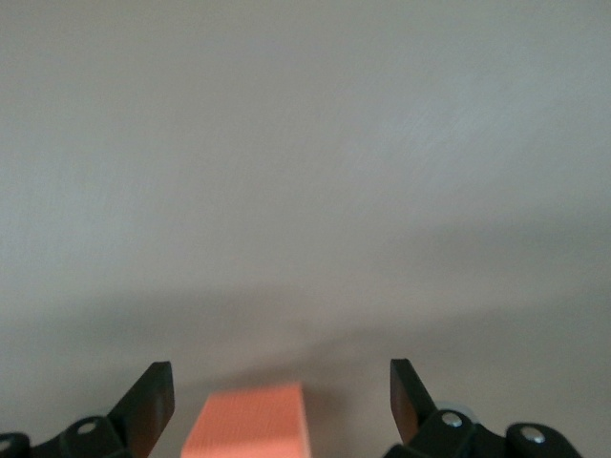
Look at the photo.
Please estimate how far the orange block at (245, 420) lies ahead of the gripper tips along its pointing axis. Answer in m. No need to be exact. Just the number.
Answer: 0.03
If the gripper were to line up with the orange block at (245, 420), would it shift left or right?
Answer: left
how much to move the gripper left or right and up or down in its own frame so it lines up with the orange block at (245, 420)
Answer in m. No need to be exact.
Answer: left: 0.02; down: 0.05
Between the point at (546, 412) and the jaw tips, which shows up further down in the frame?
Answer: the point at (546, 412)
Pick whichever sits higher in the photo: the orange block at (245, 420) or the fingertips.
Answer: the fingertips
